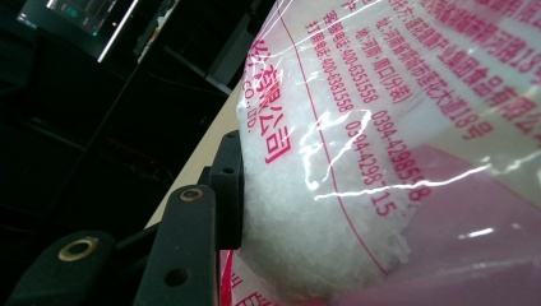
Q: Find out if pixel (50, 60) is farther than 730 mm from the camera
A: yep
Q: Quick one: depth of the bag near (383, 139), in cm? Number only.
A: 6.9
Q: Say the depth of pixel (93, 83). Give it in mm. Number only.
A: 1477
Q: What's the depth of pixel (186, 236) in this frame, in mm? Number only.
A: 60
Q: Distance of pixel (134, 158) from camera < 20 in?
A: nope
